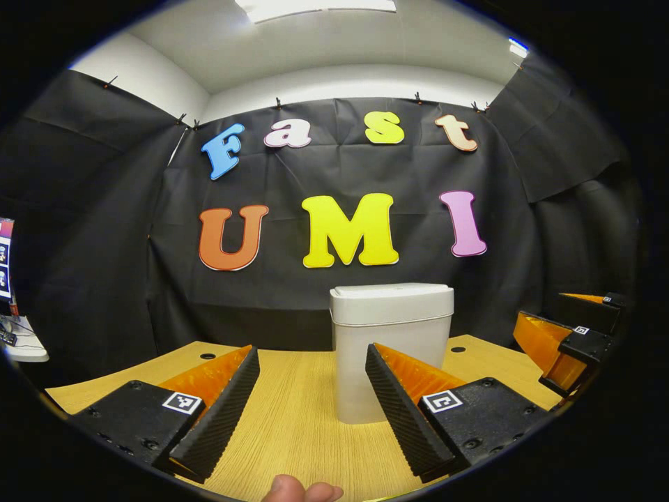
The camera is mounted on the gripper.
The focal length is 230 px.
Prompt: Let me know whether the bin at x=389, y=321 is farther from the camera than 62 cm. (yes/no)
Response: no

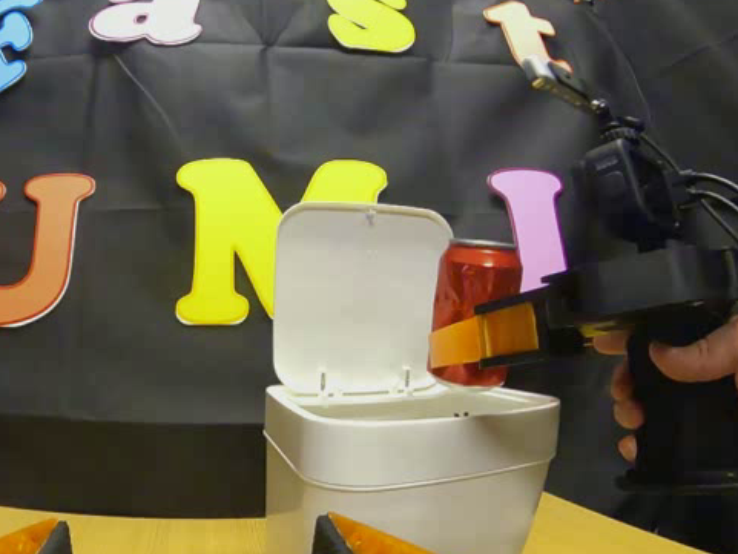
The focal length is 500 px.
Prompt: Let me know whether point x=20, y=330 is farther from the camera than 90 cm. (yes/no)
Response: no

